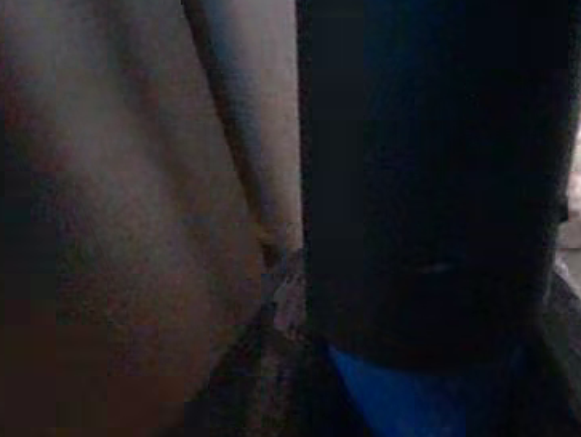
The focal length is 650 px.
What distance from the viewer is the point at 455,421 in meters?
0.064

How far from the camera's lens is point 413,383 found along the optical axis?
0.205 ft

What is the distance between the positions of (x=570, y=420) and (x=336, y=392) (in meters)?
0.023

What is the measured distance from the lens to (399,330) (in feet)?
0.198

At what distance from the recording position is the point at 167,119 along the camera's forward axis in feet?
3.238

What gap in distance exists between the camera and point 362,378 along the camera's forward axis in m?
0.065

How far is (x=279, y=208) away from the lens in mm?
1194

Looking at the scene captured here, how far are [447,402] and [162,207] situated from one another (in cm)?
96.1

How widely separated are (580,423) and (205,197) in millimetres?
1014

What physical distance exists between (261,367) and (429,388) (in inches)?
0.66

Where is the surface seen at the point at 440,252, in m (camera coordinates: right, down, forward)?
(0.013, 0.003, 0.057)

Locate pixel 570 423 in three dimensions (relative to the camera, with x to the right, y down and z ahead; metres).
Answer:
(0.026, 0.019, 0.058)

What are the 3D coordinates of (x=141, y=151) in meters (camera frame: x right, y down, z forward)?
(-0.209, -0.095, 0.965)

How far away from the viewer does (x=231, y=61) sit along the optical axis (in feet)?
3.497

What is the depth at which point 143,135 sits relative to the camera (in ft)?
3.155

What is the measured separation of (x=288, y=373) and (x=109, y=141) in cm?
90.3

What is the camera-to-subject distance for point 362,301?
6.0 centimetres
